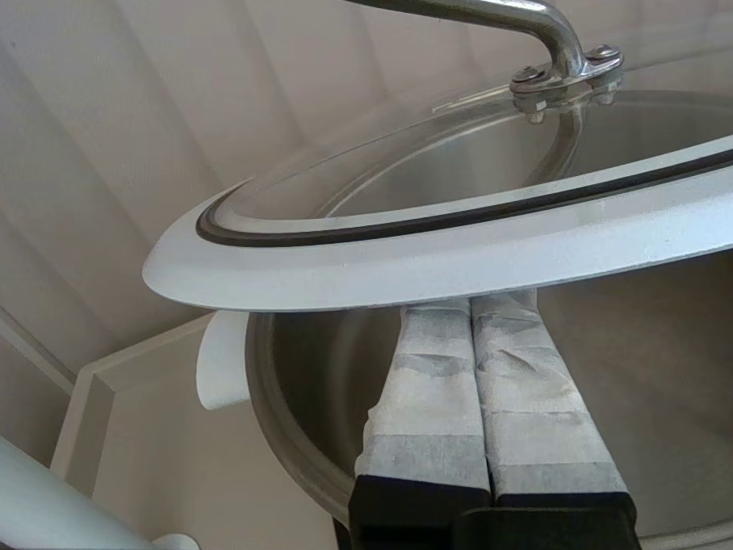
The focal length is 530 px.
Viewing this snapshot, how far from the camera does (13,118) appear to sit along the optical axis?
15.76 inches

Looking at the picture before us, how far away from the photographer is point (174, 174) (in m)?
0.439

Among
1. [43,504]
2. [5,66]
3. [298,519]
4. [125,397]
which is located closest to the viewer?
[43,504]

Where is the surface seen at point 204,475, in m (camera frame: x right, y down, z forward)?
(-0.105, 0.131, 0.351)

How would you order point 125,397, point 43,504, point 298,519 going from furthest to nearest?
point 125,397, point 298,519, point 43,504

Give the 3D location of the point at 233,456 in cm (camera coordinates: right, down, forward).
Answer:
(-8.7, 12.0, 35.4)

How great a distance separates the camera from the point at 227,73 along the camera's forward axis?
40.7 centimetres

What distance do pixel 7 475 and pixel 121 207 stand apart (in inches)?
10.00

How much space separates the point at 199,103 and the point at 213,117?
0.045 ft

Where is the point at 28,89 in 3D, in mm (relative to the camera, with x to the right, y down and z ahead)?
(-236, -131, 392)

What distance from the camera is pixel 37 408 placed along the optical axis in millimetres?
477

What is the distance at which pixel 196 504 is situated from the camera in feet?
1.099

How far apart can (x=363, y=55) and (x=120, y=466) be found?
0.357 meters

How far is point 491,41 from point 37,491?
0.423m

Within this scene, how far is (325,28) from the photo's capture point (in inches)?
15.78

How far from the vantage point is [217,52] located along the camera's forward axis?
0.399 m

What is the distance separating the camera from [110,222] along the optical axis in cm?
45.1

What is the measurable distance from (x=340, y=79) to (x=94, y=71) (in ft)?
0.573

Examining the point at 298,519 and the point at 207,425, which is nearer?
the point at 298,519

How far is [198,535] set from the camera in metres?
0.317

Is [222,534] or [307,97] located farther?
[307,97]

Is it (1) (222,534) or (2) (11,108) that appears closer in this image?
(1) (222,534)

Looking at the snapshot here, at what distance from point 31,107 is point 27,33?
5.0 centimetres
